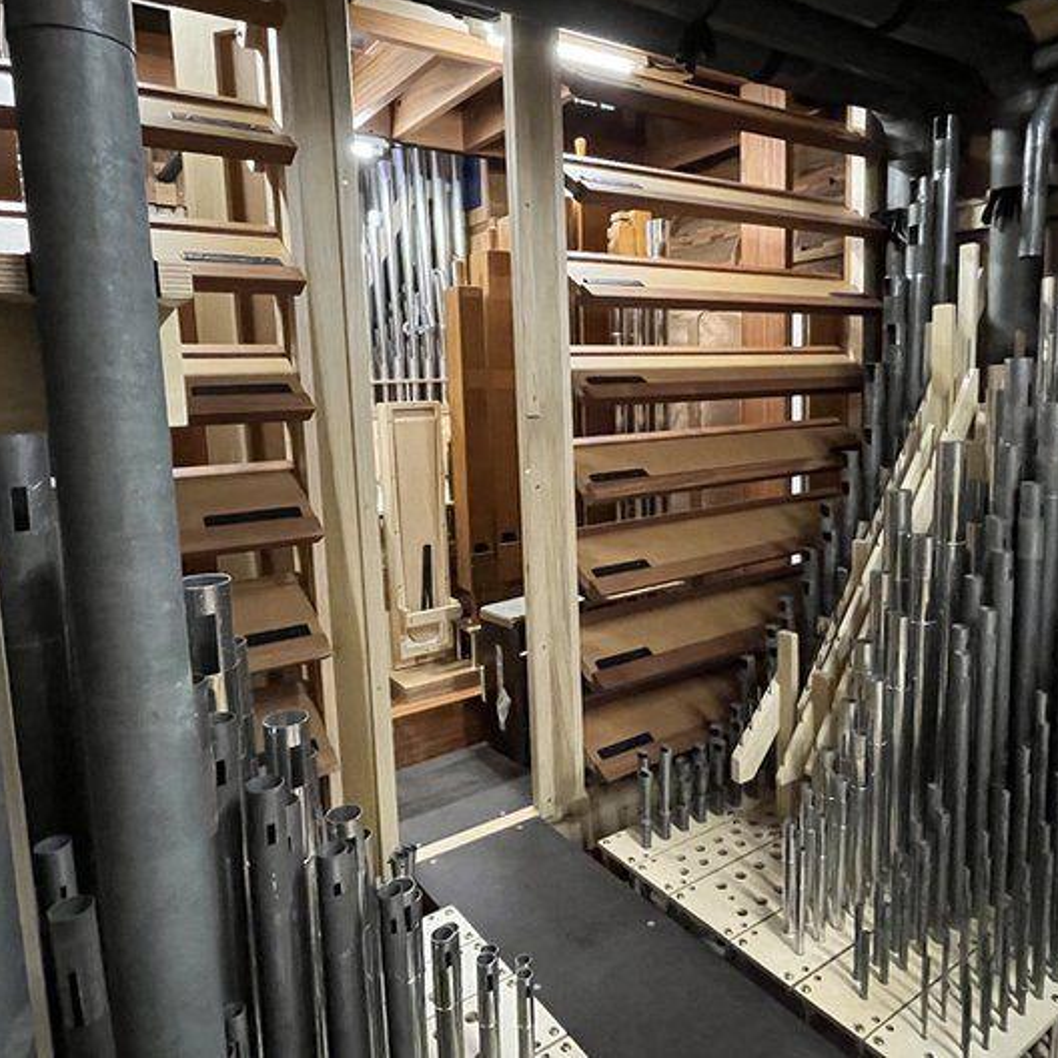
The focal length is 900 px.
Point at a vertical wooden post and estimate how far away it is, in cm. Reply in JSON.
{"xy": [546, 413], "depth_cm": 208.4}
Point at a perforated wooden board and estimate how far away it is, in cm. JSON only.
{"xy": [824, 964], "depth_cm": 175.2}
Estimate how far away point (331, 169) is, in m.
1.736
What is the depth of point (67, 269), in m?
0.870
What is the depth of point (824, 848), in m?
1.810
